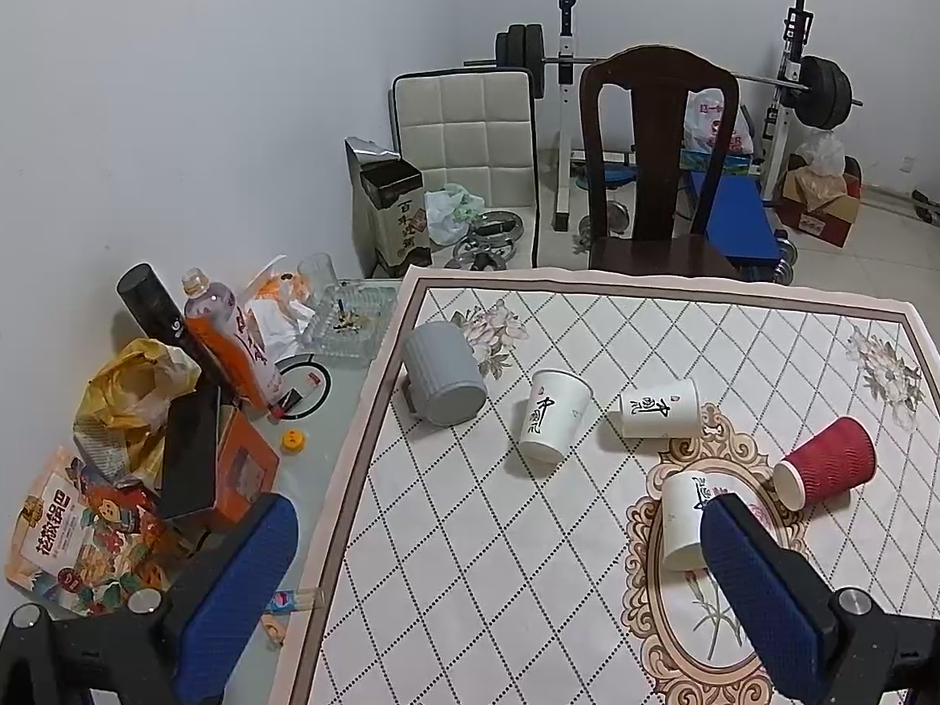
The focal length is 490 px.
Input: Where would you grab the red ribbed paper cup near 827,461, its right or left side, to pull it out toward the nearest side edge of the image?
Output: right
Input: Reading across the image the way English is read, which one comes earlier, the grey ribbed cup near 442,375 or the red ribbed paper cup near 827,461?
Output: the grey ribbed cup
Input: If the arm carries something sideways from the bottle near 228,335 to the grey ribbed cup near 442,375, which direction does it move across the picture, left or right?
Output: right
